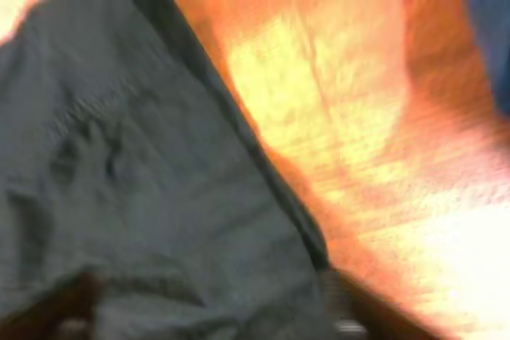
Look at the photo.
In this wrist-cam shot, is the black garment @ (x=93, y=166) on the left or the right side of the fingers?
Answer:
Left
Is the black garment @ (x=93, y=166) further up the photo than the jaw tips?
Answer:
Yes
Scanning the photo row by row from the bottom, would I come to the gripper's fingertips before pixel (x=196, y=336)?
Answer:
No
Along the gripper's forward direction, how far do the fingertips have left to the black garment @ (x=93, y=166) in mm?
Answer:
106 millimetres
